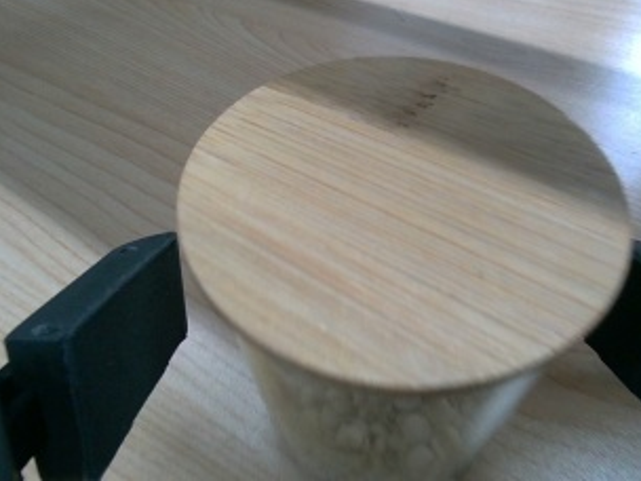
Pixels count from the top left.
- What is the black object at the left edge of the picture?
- A gripper finger
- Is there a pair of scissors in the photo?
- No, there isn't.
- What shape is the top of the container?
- The top of the container is round.
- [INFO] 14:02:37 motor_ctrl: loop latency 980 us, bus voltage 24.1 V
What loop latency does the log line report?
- The log line reports a loop latency of 980 us.
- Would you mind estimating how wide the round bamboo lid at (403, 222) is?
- I'd say 0.064 m.
